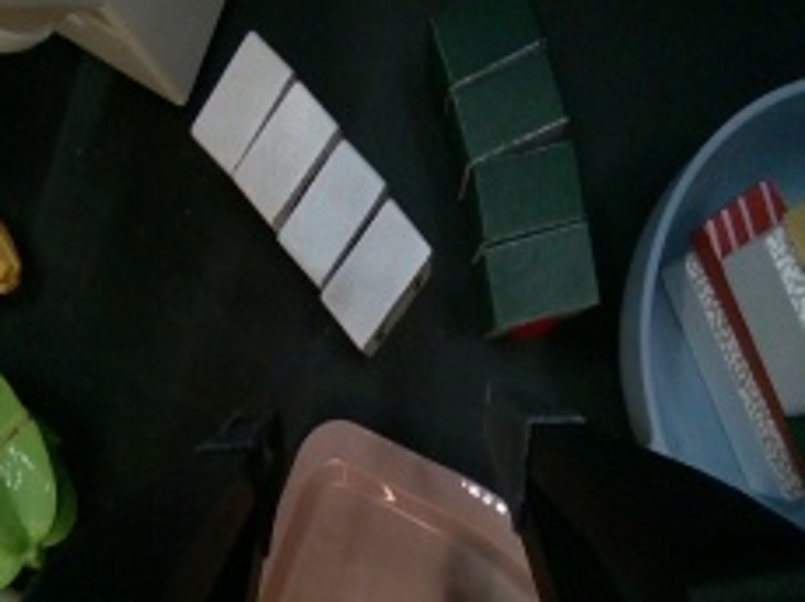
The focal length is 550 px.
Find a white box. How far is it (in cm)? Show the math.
Location: (344, 194)
Opposite edges: (306, 195), (358, 231)
Span in the image = √((358 − 306)² + (231 − 195)²) = 63 px
Real span ≈ 2.1 cm
Depth = focal length × real span ÷ span in the image = 550 × 2.1 ÷ 63 = 18.3 cm
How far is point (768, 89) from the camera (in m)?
0.209
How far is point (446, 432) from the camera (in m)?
0.219
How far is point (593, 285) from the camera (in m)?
0.181
